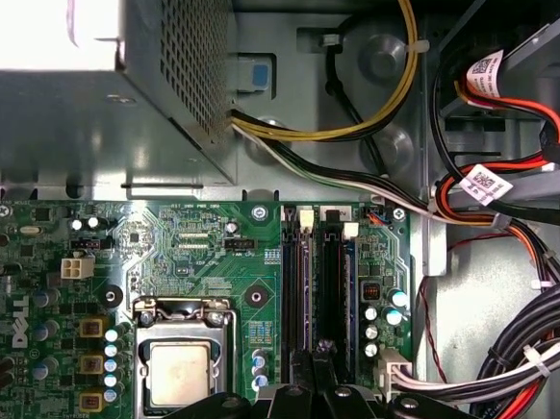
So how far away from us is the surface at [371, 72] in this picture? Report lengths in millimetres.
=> 216 mm
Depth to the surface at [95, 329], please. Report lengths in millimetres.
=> 190 mm
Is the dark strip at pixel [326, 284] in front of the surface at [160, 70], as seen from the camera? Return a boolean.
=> False
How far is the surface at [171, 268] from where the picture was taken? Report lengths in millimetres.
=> 199 mm
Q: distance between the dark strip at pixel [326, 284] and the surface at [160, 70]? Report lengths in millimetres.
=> 130 mm
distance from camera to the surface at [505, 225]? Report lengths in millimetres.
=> 168 mm
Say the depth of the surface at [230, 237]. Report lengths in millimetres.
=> 200 mm
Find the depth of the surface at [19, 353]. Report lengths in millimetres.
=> 196 mm
